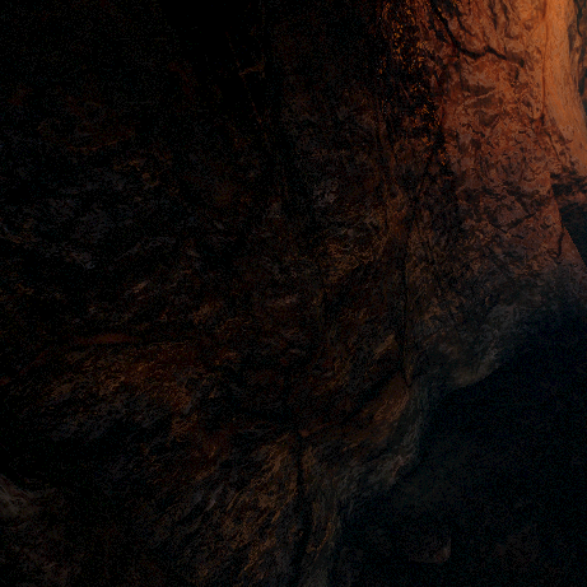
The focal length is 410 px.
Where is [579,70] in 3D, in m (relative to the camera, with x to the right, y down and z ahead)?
(4.63, -3.60, 6.17)

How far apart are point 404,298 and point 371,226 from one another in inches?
36.4

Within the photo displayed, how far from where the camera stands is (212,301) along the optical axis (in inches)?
89.9

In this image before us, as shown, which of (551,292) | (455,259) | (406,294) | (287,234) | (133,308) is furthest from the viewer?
(551,292)

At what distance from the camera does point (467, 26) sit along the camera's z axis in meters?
3.53

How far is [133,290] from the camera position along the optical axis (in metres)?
2.07

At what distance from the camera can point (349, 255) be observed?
2828 mm

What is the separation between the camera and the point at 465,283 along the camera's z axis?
4.36m

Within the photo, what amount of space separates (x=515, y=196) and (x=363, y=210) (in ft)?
8.65

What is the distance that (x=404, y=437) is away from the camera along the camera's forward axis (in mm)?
4017

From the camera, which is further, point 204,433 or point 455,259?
point 455,259

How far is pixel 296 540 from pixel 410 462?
1.51 metres

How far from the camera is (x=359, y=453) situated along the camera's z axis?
3.84 meters

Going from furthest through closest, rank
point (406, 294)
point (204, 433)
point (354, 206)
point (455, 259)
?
point (455, 259) → point (406, 294) → point (354, 206) → point (204, 433)

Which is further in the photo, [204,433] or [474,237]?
[474,237]

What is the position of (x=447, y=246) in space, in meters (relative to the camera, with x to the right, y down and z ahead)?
(1.61, -0.49, 4.11)

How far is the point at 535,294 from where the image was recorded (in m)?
4.71

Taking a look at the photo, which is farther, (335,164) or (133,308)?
(335,164)

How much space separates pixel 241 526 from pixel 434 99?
12.4 feet

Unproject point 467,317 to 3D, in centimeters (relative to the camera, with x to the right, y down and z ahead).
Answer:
(197, 27, 445)

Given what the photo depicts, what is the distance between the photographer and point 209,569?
2.72 metres

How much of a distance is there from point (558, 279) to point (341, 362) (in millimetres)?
3395

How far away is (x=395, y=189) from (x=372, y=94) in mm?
905
